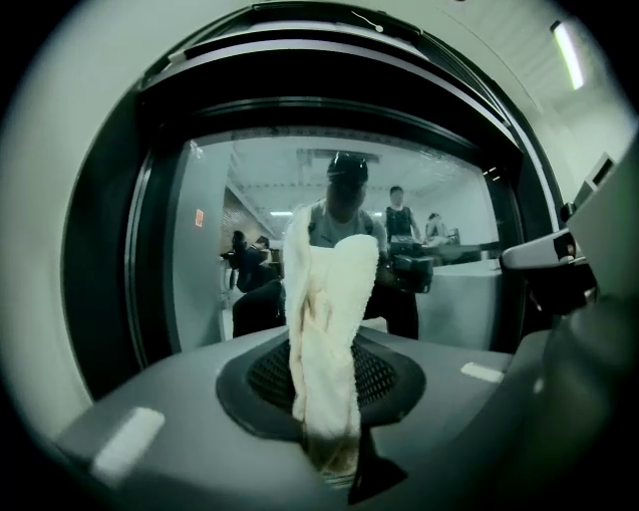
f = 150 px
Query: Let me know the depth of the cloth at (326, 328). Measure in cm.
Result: approx. 8.6 centimetres
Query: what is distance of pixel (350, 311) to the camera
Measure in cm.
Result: approx. 9.0 centimetres
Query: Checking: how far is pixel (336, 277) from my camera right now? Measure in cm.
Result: approx. 9.7 centimetres
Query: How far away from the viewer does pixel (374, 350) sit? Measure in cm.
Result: approx. 7.1 centimetres
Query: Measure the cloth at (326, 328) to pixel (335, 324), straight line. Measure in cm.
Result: approx. 0.6 centimetres
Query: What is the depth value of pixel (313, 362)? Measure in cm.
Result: approx. 8.1 centimetres
